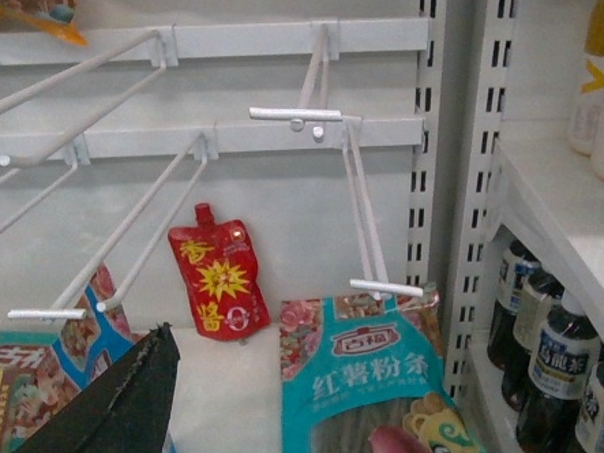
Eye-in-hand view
> Seen from the camera, which is farther off, pixel 157,23 or pixel 466,390?
pixel 466,390
> Seen from the camera, which is farther off, the teal noodle packet near 379,433 or pixel 353,322?
pixel 353,322
> Seen from the camera, which is farther off, pixel 19,70 or pixel 255,213?
pixel 255,213
> Are the camera and pixel 101,15 separated by more than 20 cm? Write 1 for yes and 0 for no.
1
> Is distance camera to pixel 147,71 smaller than 100 cm? Write 1 for yes and 0 for no.
1
> What distance is there between pixel 255,213 and the teal noodle packet near 379,433 in centimetres?
28.2 cm
> Between pixel 466,390 and pixel 19,70, how far is it in centimetres?
64.6 cm
